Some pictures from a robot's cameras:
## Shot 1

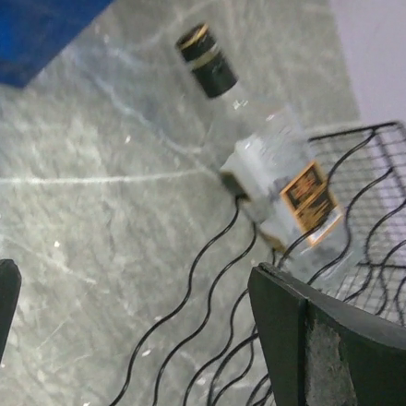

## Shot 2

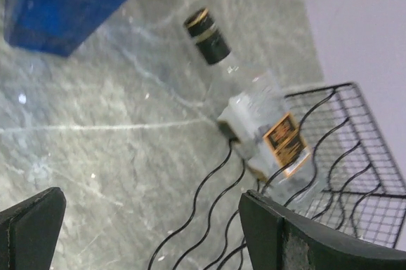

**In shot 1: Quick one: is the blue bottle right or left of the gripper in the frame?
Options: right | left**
left

